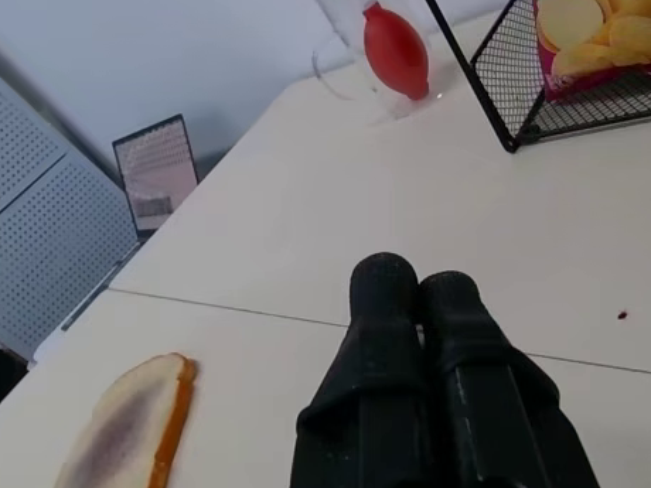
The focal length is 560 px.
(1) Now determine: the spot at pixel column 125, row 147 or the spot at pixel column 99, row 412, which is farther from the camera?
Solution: spot at pixel column 125, row 147
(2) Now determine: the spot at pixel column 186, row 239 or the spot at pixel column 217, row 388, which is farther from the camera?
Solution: spot at pixel column 186, row 239
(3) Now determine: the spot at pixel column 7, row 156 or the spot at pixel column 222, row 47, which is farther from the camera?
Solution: spot at pixel column 7, row 156
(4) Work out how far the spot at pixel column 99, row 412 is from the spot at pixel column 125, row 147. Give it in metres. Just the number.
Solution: 0.853
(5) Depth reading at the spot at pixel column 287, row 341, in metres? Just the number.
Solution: 0.355
